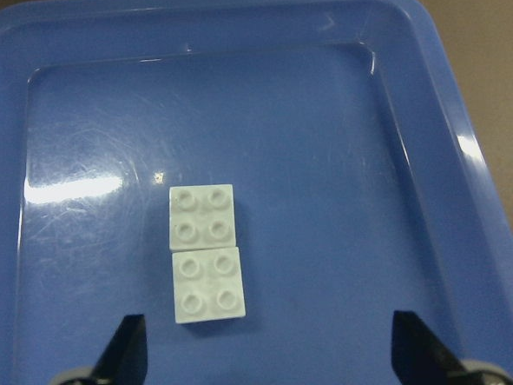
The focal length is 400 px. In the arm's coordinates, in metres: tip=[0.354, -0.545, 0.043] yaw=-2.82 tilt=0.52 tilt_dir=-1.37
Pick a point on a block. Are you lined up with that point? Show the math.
Block: at (207, 275)
Going straight down, the gripper lands at: (255, 327)
Offset right in the picture: about -0.024 m
Offset up in the picture: about 0.022 m
Picture right, in the arm's axes = (cos(yaw), sin(yaw)) = (cos(-2.82), sin(-2.82)) = (-0.949, -0.316)
Picture up, in the arm's axes = (-sin(yaw), cos(yaw)) = (0.316, -0.949)
Move = offset right * picture right + offset up * picture up = -0.024 * (-0.949, -0.316) + 0.022 * (0.316, -0.949) = (0.030, -0.013) m
Goal = tip + move = (0.354, -0.545) + (0.030, -0.013) = (0.384, -0.558) m
Length of the move = sqrt(0.030^2 + (-0.013)^2) = 0.033 m
Lined up (within 0.02 m)? 0.033 >= 0.02, so no
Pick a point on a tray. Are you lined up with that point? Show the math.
Tray: at (309, 96)
Going straight down, the gripper lands at: (255, 327)
Offset right in the picture: about 0.037 m
Offset up in the picture: about 0.132 m
Picture right, in the arm's axes = (cos(yaw), sin(yaw)) = (cos(-2.82), sin(-2.82)) = (-0.949, -0.316)
Picture up, in the arm's axes = (-sin(yaw), cos(yaw)) = (0.316, -0.949)
Move = offset right * picture right + offset up * picture up = 0.037 * (-0.949, -0.316) + 0.132 * (0.316, -0.949) = (0.007, -0.137) m
Goal = tip + move = (0.354, -0.545) + (0.007, -0.137) = (0.361, -0.682) m
Length of the move = sqrt(0.007^2 + (-0.137)^2) = 0.137 m
Lined up (within 0.02 m)? 0.137 >= 0.02, so no
